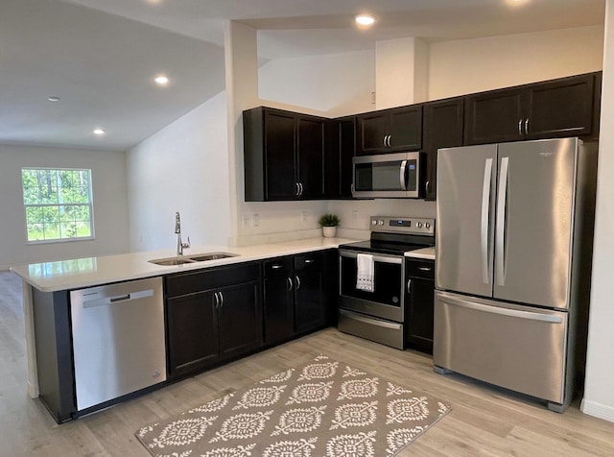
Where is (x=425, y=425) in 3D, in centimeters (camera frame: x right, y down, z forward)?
(72, 121, 248)

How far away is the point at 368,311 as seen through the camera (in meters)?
3.85

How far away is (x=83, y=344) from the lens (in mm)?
2545

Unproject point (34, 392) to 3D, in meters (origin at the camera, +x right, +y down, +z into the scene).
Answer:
(-1.94, 1.16, 2.88)

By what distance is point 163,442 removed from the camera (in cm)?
234

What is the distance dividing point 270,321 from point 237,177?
142 cm

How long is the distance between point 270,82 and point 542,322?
14.6 feet

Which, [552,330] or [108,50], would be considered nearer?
[552,330]

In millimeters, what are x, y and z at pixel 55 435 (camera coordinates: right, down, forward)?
(-1506, 1236, 2424)

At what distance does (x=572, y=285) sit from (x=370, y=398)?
4.92ft

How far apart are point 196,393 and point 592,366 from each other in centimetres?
267

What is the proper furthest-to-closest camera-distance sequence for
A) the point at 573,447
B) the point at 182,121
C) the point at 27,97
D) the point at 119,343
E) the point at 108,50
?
the point at 182,121 > the point at 27,97 > the point at 108,50 > the point at 119,343 > the point at 573,447

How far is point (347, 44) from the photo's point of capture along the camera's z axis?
4.36 metres

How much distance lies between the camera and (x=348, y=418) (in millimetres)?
2572

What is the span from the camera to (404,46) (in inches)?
157

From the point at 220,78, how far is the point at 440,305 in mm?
4619

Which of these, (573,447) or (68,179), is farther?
(68,179)

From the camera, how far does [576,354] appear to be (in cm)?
291

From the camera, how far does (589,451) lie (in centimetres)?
222

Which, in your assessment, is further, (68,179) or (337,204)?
(68,179)

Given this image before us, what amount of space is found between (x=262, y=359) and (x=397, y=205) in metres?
2.09

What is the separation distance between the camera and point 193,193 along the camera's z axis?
24.3 ft

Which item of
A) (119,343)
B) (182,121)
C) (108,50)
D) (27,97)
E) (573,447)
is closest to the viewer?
(573,447)
